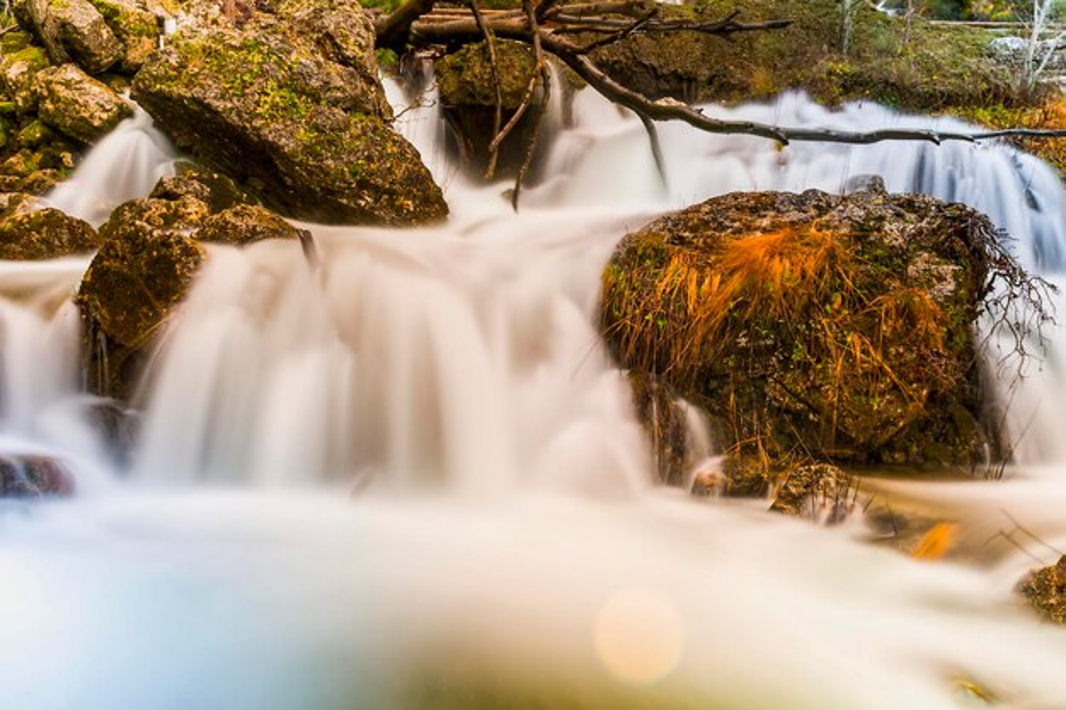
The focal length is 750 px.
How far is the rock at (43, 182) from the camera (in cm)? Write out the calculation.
Opposite edges: (23, 192), (62, 171)
Physical size ≈ 35.5 cm
Apparent size = √((62 − 23)² + (192 − 171)²) = 44 px
Depth = focal length × physical size / apparent size = 750 × 35.5 / 44 = 605.1 cm
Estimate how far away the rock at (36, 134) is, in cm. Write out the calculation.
Opposite edges: (20, 146), (45, 125)
Physical size ≈ 27.9 cm
Apparent size = √((45 − 20)² + (146 − 125)²) = 33 px
Depth = focal length × physical size / apparent size = 750 × 27.9 / 33 = 634.1 cm
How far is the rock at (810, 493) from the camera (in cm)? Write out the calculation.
Opposite edges: (772, 483), (861, 506)
Physical size ≈ 38.2 cm
Apparent size = √((861 − 772)² + (506 − 483)²) = 92 px
Depth = focal length × physical size / apparent size = 750 × 38.2 / 92 = 311.4 cm
